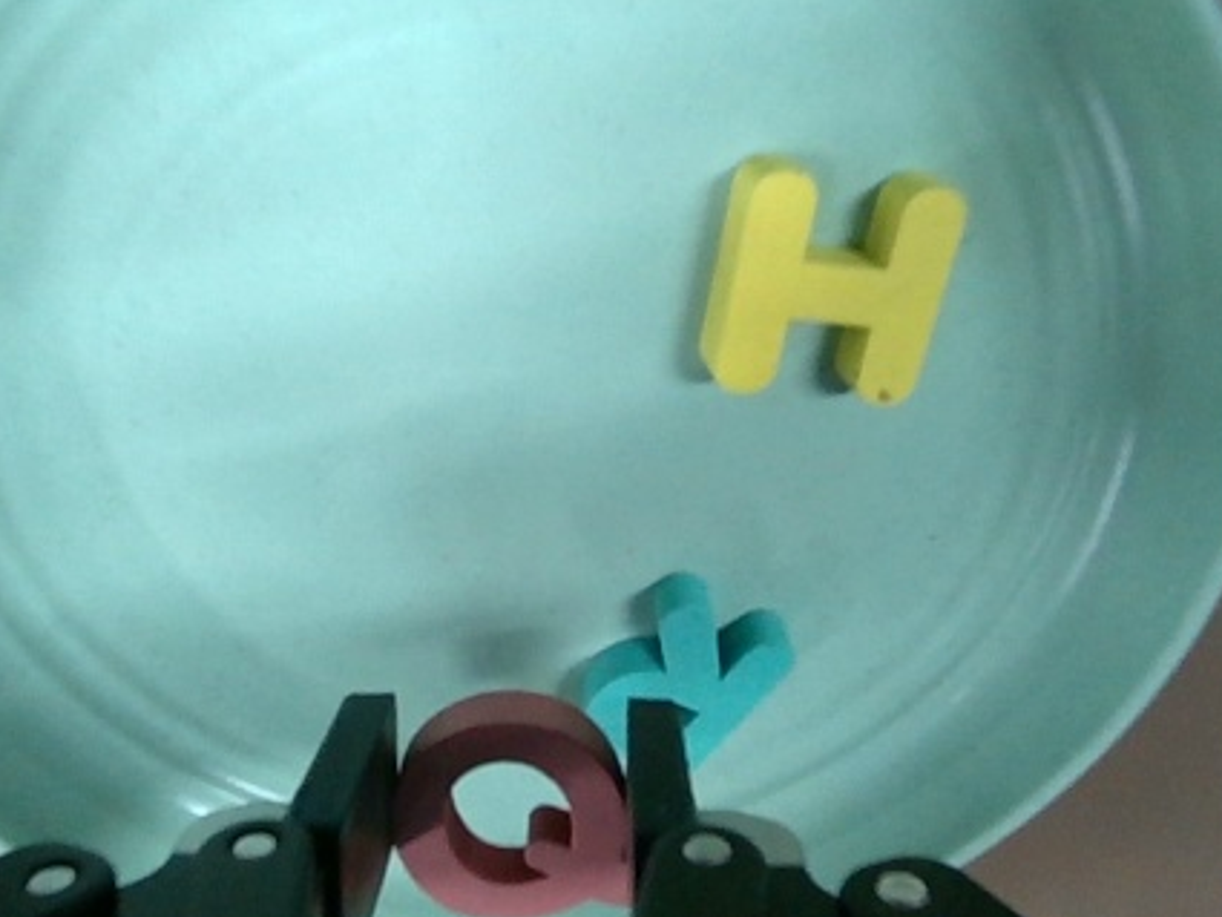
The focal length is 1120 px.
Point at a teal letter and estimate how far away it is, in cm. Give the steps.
Position in the image: (691, 665)
Edge pixels: (637, 635), (746, 721)
Size in the image = sqrt((746 - 637)^2 + (721 - 635)^2) = 139 px
True size: about 2.3 cm
Depth = focal length * true size / size in the image = 1120 * 2.3 / 139 = 18.5 cm
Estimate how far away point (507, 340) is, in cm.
15.9
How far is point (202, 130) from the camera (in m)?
0.143
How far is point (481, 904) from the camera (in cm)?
15.0
